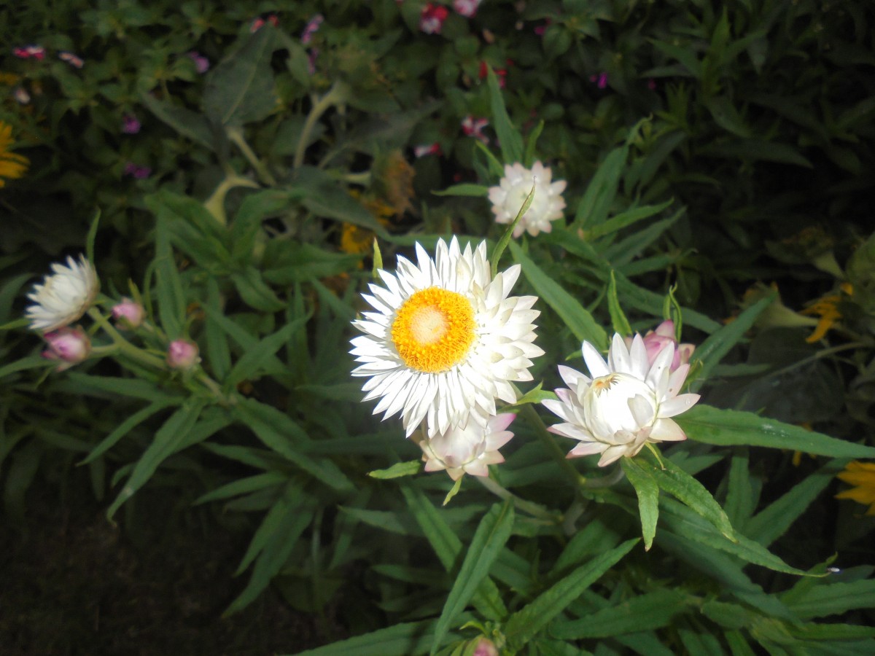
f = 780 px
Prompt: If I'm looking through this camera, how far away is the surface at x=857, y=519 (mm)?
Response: 312 millimeters

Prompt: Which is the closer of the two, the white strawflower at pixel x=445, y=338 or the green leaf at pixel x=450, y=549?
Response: the white strawflower

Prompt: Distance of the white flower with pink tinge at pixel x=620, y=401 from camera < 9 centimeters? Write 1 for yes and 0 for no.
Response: 0

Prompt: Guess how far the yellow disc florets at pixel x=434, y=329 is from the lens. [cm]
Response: 19.6 centimeters

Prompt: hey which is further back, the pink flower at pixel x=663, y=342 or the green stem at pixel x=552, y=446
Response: the green stem

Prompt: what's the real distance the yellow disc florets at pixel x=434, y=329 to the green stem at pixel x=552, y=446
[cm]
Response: 5.5 centimeters

